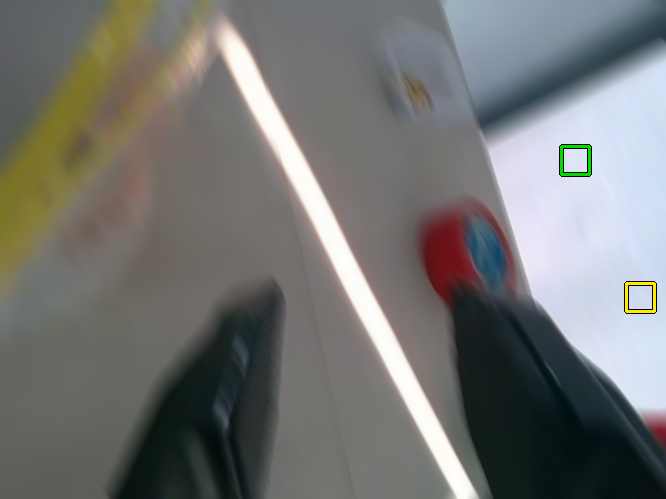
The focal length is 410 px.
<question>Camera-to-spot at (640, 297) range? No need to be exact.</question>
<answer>The z-distance from the camera to the spot at (640, 297) is 680 mm.</answer>
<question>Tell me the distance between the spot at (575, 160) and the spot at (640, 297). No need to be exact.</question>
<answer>The direct distance between the spot at (575, 160) and the spot at (640, 297) works out to 269 mm.</answer>
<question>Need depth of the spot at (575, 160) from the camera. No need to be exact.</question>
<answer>From the viewpoint of this photo, the spot at (575, 160) is 766 mm away.</answer>
